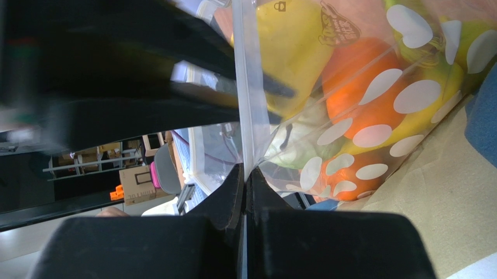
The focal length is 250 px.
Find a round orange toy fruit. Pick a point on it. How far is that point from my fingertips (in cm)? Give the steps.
Where the fingertips would meet: at (244, 167), depth ~ 14.9 cm
Round orange toy fruit: at (363, 72), depth ~ 16.5 cm
Forward = object depth - fingertip depth = 16.5 - 14.9 = 1.6 cm
Right of the fingertips ~ 7.9 cm
Down from the fingertips ~ -6.1 cm
Straight-line distance = sqrt(forward**2 + right**2 + down**2) = sqrt(1.6**2 + 7.9**2 + (-6.1)**2) = 10.1 cm
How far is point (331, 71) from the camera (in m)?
0.166
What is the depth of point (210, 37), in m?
0.111
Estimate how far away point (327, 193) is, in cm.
23.8
